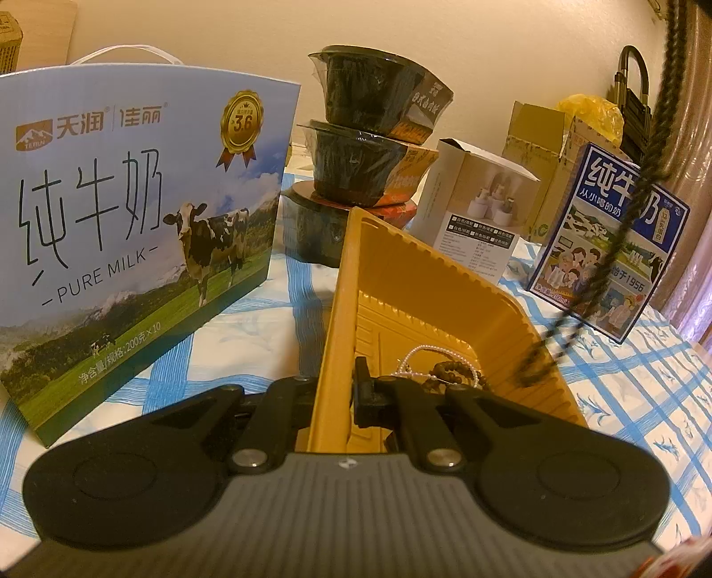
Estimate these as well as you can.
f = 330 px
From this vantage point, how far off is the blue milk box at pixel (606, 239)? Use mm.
416 millimetres
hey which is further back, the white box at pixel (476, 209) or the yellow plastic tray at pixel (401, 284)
the white box
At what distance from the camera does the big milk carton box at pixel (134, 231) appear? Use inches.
6.2 inches
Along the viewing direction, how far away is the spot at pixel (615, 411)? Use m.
0.275 metres
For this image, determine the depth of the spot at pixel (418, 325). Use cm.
31.7 centimetres
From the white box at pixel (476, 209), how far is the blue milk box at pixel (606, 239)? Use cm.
24.6 centimetres
